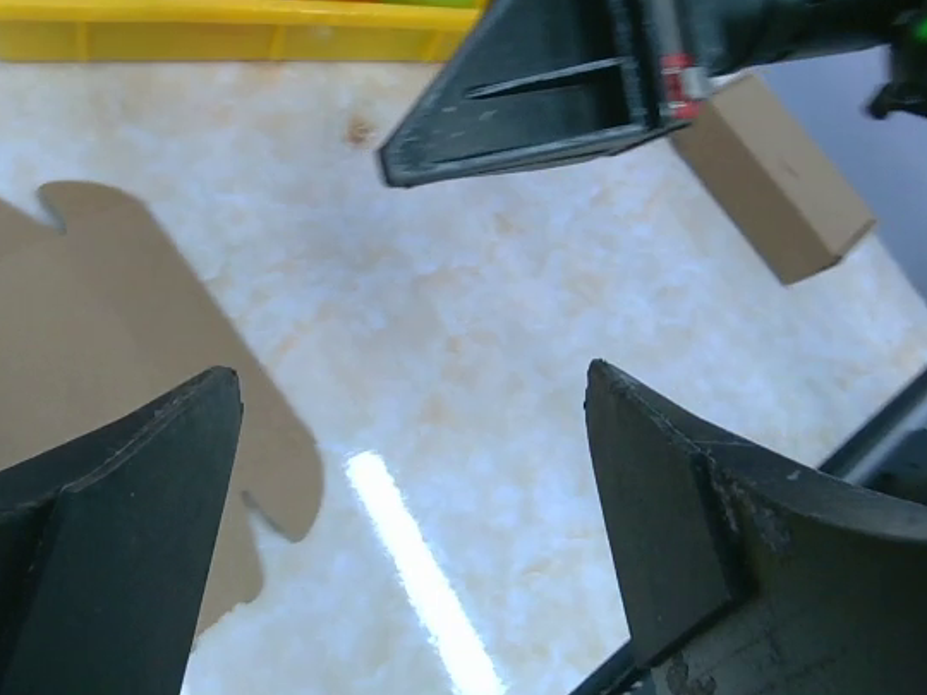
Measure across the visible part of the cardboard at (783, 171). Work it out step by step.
True size ≈ 10.6 cm
Edge pixels: (729, 215), (816, 145)
Apparent size = √((816 − 729)² + (215 − 145)²) = 112 px
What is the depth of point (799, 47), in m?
0.237
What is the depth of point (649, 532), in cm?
10.6
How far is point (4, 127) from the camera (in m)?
0.390
